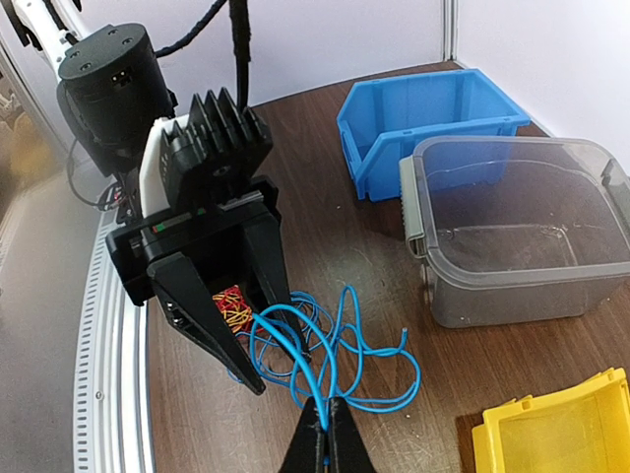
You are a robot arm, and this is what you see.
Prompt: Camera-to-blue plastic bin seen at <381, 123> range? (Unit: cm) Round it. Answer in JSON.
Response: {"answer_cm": 50}

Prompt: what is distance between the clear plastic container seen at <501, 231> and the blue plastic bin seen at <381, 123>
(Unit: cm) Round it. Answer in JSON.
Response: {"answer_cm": 25}

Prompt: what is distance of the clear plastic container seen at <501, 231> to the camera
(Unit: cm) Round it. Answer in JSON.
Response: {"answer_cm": 38}

